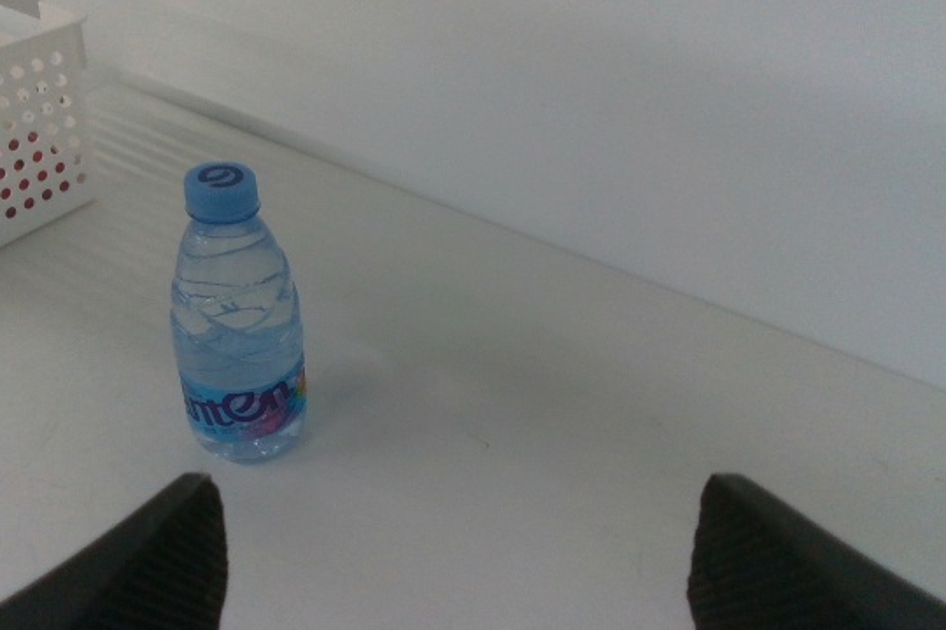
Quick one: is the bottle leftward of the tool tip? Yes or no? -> yes
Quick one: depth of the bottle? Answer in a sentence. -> Judging by eye, the bottle is 37.6 centimetres from the camera.
